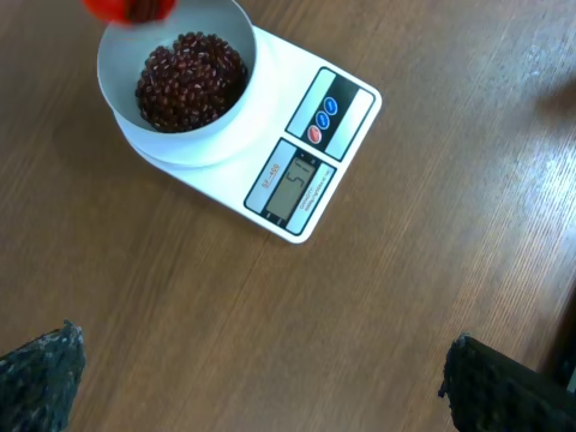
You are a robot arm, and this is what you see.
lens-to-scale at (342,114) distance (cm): 34.1
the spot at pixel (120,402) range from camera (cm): 33.1
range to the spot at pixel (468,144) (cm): 35.2
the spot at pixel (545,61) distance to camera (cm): 36.1
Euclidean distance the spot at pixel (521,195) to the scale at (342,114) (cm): 17.0
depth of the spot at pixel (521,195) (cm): 34.5
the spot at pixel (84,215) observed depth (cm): 35.5
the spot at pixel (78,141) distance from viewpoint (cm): 36.5
